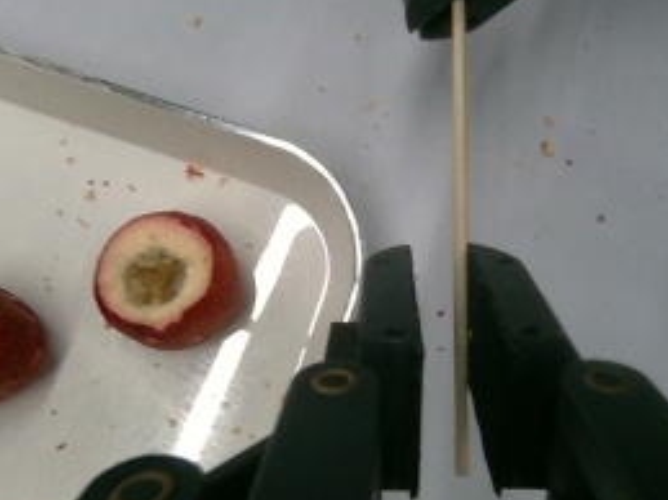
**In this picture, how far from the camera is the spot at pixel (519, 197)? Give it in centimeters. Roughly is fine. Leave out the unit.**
14

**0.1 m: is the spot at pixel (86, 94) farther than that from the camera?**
Yes.

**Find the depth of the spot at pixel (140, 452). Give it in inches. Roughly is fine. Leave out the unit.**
5

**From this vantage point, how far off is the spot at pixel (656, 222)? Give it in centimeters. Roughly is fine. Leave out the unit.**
14

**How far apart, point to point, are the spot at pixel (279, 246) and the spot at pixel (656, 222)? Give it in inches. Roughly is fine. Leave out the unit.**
4

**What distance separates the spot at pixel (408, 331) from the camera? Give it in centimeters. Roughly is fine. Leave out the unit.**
7

